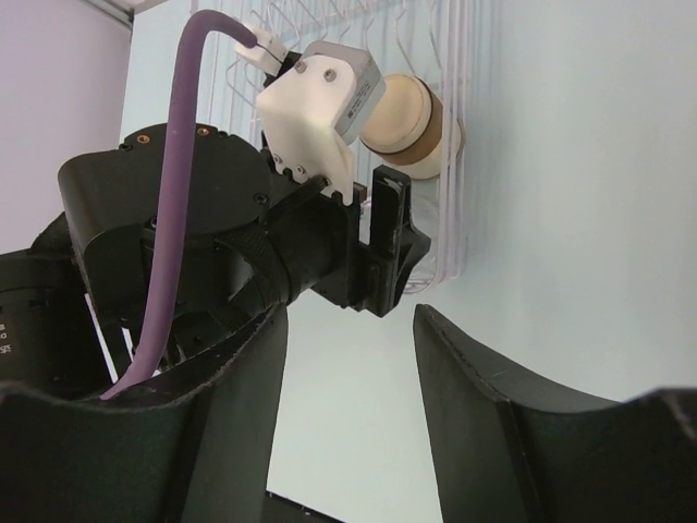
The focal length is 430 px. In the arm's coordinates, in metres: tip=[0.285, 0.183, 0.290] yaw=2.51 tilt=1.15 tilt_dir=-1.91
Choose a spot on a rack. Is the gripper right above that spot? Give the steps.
Rack: at (417, 37)
Going straight down, the gripper lands at: (516, 327)
Gap right in the image: about -0.077 m
Gap up in the image: about 0.307 m
Image right, in the arm's axes = (cos(yaw), sin(yaw)) = (cos(2.51), sin(2.51)) = (-0.807, 0.590)
Image up, in the arm's axes = (-sin(yaw), cos(yaw)) = (-0.590, -0.807)
Move = gap right * image right + gap up * image up = -0.077 * (-0.807, 0.590) + 0.307 * (-0.590, -0.807) = (-0.119, -0.293) m
Target = tip + move = (0.285, 0.183) + (-0.119, -0.293) = (0.166, -0.110) m
Length of the move = sqrt((-0.119)^2 + (-0.293)^2) = 0.316 m
Lined up (within 0.02 m)? 0.316 >= 0.02, so no
